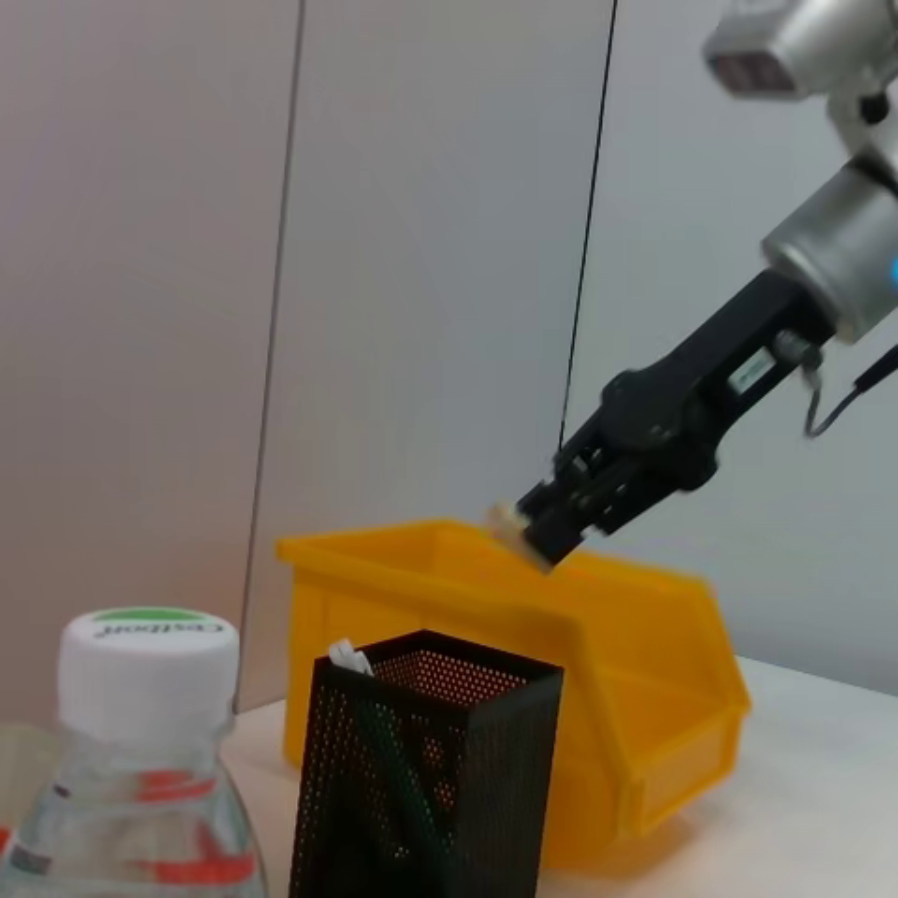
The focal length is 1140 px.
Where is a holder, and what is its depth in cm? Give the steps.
Location: (431, 767)
Endpoints: (304, 758), (548, 784)
Span in the image = sqrt((548 - 304)^2 + (784 - 758)^2) = 245 px
Physical span ≈ 9.6 cm
Depth = focal length * physical span / span in the image = 1140 * 9.6 / 245 = 44.7 cm
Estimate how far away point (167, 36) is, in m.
0.543
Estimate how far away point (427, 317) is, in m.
0.785
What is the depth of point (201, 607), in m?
0.631
